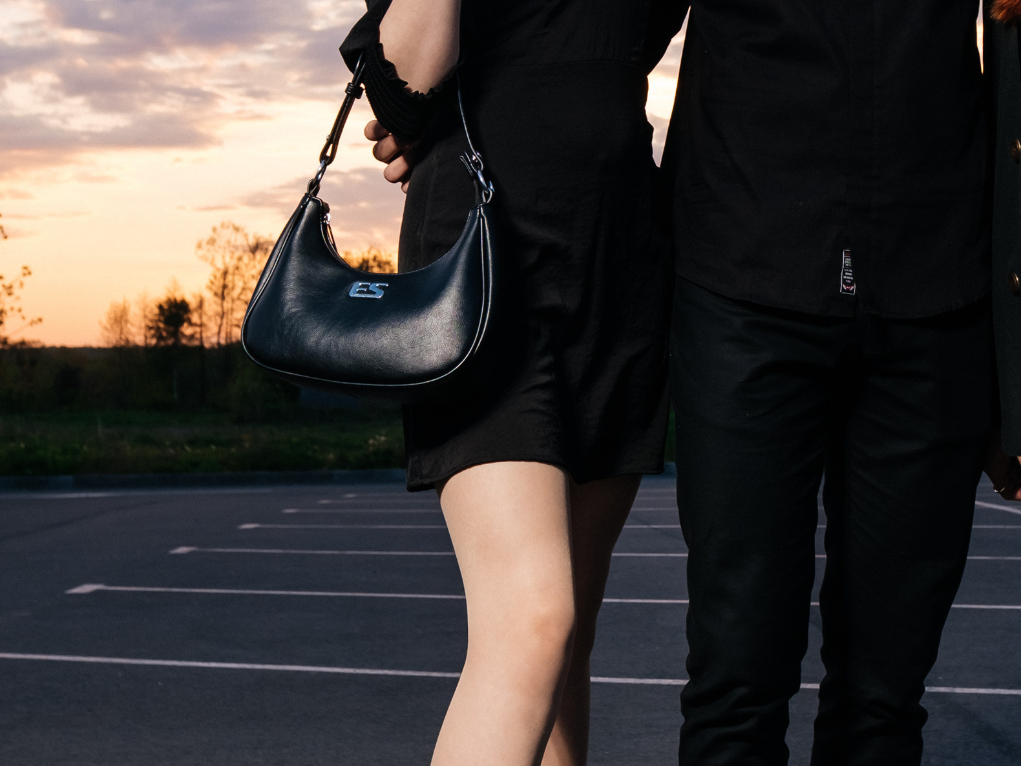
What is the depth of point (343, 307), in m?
2.295
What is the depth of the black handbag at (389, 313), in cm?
234.0
